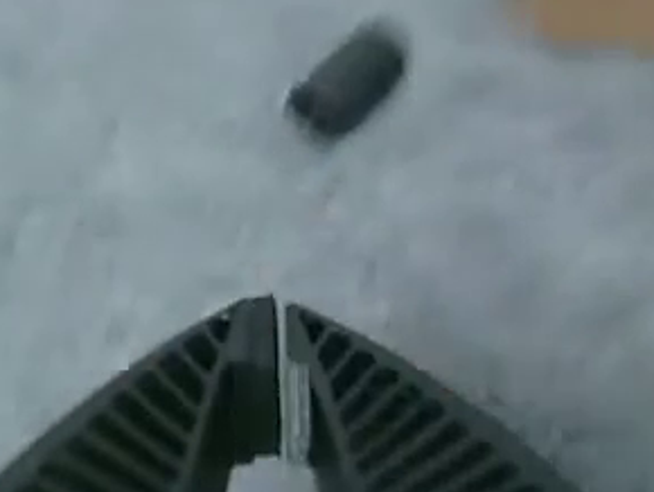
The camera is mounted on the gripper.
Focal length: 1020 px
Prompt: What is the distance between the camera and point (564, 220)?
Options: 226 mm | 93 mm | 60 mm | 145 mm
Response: 226 mm

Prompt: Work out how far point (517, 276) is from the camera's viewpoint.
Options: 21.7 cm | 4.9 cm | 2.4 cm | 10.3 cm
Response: 21.7 cm

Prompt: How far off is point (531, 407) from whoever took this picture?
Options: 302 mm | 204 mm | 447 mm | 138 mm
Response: 204 mm

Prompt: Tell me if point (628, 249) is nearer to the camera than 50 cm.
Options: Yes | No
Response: Yes

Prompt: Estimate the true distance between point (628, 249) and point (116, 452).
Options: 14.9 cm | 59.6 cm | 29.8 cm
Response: 14.9 cm

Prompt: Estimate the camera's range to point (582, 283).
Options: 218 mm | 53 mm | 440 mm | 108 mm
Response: 218 mm

